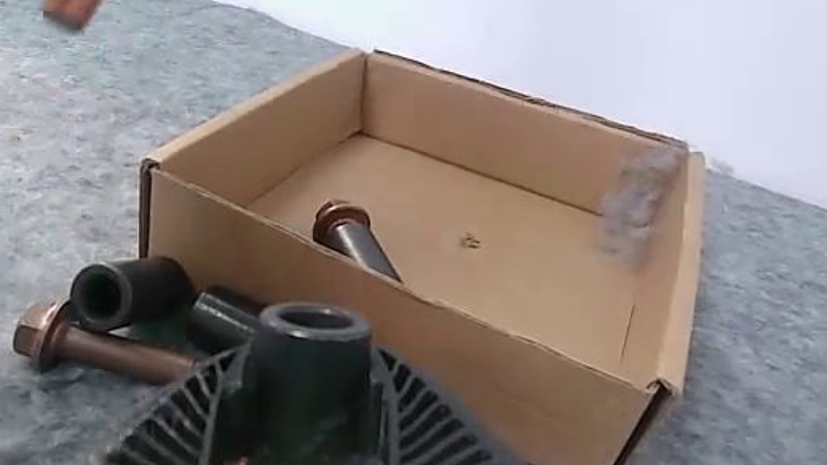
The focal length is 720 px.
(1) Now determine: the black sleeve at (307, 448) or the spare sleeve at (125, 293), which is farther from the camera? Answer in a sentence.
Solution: Checking the black sleeve at (307, 448) against the spare sleeve at (125, 293), the farther from the camera turns out to be the spare sleeve.
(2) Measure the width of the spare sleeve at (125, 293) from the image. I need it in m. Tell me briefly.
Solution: The spare sleeve at (125, 293) is roughly 0.017 metres across.
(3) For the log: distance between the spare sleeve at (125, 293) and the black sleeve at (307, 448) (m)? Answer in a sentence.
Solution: Measured in 3D, the distance from the spare sleeve at (125, 293) to the black sleeve at (307, 448) is 0.095 metres.
